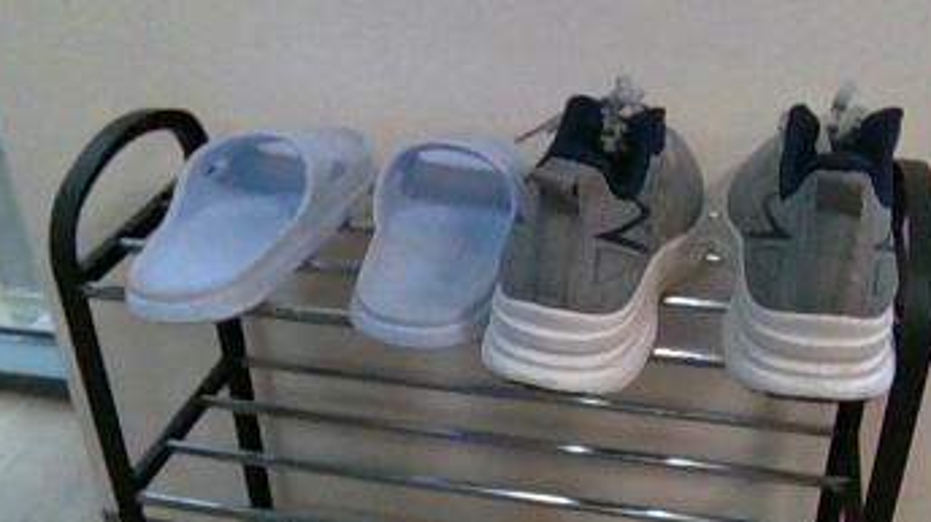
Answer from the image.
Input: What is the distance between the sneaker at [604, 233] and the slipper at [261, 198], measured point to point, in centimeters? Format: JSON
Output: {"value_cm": 21.3}
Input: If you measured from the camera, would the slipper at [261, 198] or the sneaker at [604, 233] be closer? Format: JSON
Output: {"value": "sneaker"}
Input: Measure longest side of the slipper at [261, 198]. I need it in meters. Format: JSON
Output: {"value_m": 0.151}
